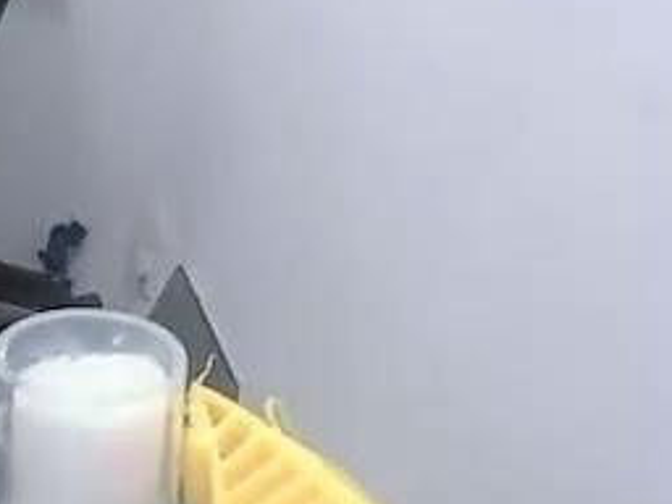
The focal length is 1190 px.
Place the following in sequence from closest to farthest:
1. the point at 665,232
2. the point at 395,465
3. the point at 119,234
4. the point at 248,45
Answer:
the point at 665,232, the point at 395,465, the point at 248,45, the point at 119,234

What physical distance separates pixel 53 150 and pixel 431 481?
41.80 inches

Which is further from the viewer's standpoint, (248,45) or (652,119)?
(248,45)

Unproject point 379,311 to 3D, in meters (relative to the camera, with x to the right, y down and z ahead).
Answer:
(0.044, 0.062, 1.284)

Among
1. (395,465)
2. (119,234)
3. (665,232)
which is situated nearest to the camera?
(665,232)

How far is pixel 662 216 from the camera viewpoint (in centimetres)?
100.4

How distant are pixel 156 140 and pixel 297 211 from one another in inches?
18.21

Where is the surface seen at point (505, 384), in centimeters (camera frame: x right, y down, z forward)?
(14.8, 11.7, 111.7)

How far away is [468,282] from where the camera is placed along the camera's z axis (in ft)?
3.867

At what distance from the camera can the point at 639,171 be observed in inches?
40.63

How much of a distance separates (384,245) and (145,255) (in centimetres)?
60.4

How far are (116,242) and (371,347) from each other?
72.6 centimetres

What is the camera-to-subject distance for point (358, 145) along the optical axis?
53.86 inches

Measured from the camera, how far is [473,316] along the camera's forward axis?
3.820 feet

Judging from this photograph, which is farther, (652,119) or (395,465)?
(395,465)

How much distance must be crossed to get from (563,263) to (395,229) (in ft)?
0.799

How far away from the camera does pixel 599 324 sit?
1.036 m

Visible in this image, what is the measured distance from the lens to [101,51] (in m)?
1.903

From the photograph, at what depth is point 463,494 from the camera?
3.728 feet

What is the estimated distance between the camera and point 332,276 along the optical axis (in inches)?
53.87

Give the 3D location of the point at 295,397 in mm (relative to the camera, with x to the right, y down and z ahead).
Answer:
(-47, 167, 1388)

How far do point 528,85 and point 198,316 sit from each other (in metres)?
0.637

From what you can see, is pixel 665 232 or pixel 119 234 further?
pixel 119 234
